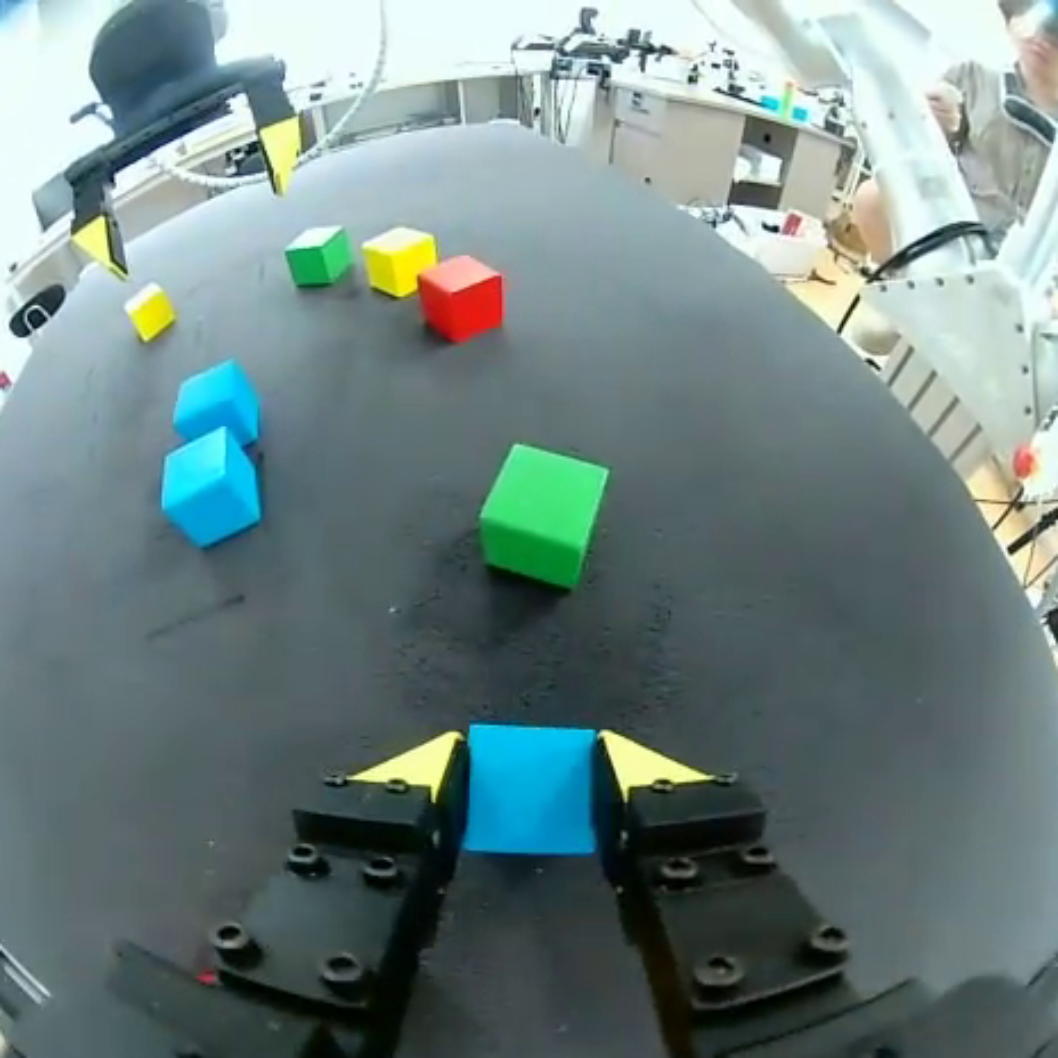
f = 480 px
Query: Give your best guess for how wide the green cube at (x=546, y=514) is. Use m. Just the number.
Result: 0.031
Query: From where this photo was taken, how far away is the blue cube at (x=530, y=787)? Use m. Just the number.
Result: 0.101
Query: how far apart the green cube at (x=546, y=514) and the blue cube at (x=530, y=787)
Use m. Just the number.
Result: 0.074
